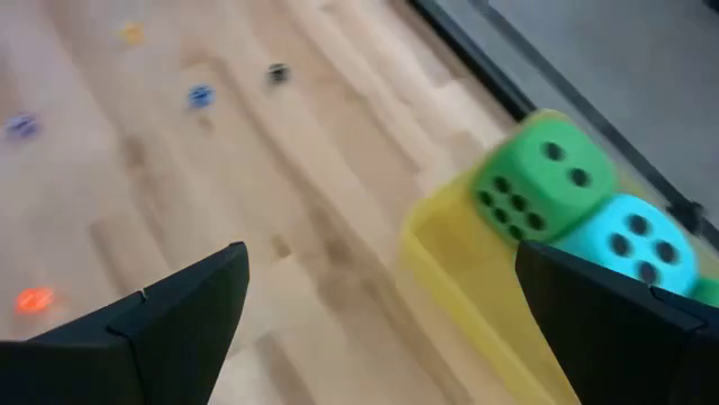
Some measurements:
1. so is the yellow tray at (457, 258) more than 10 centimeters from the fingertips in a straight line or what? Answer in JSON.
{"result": true}
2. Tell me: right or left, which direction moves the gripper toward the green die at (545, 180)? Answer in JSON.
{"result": "right"}
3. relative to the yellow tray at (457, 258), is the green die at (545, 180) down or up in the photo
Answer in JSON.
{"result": "up"}
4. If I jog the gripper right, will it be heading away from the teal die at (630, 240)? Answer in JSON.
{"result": false}
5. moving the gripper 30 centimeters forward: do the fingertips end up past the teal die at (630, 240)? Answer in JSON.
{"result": true}
